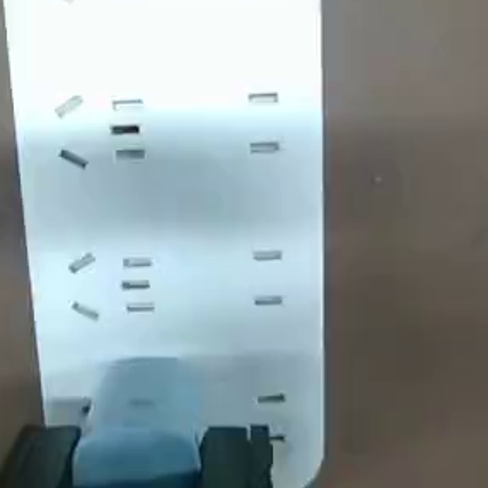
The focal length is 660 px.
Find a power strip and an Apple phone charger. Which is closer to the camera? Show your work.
Power strip: pixel (166, 142), depth ≈ 16.9 cm
Apple phone charger: pixel (137, 447), depth ≈ 12.9 cm
Depths: 12.9 < 16.9
Closer: Apple phone charger
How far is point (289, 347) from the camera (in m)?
0.182
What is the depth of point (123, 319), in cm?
17.9
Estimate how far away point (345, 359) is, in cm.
20.7
